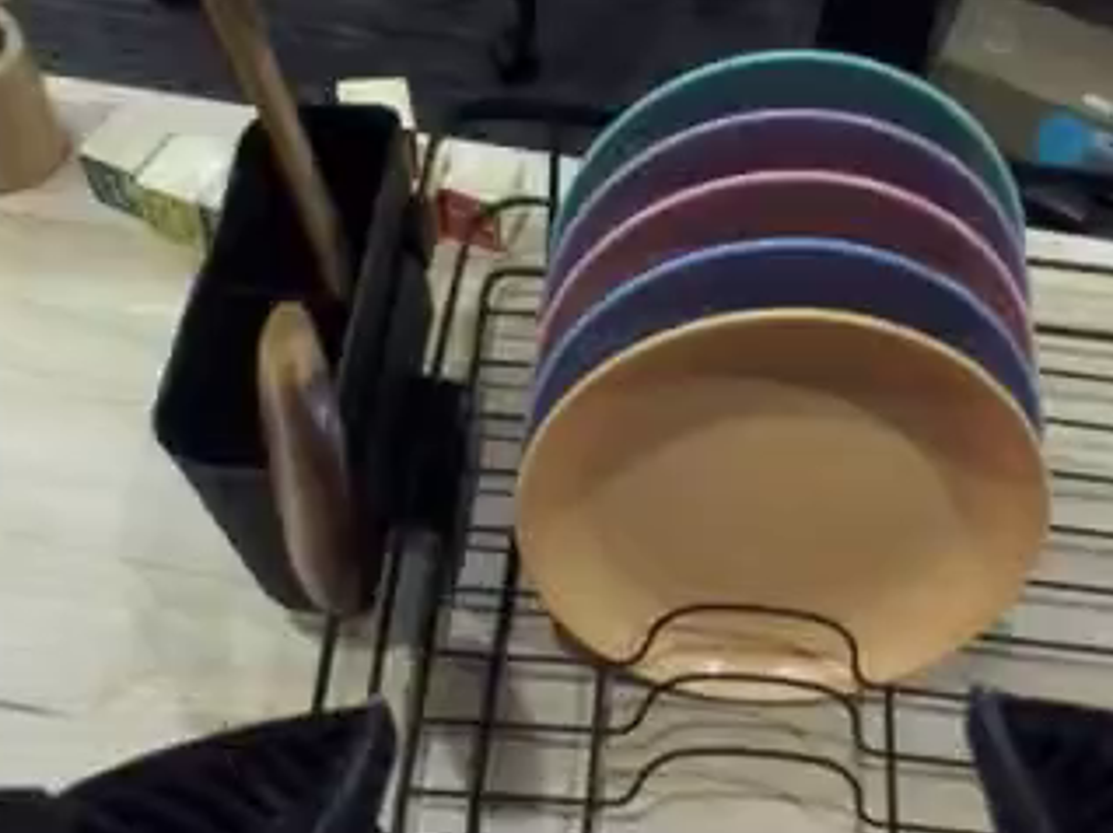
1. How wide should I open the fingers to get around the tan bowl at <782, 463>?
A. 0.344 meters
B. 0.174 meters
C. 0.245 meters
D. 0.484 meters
B
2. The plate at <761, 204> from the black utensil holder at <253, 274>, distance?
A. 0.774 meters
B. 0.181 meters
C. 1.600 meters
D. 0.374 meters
B
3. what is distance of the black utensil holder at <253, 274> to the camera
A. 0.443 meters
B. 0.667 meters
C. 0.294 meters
A
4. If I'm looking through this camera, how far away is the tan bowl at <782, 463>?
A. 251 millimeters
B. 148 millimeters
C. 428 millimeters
C
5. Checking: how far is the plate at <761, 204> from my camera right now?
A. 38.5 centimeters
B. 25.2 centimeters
A
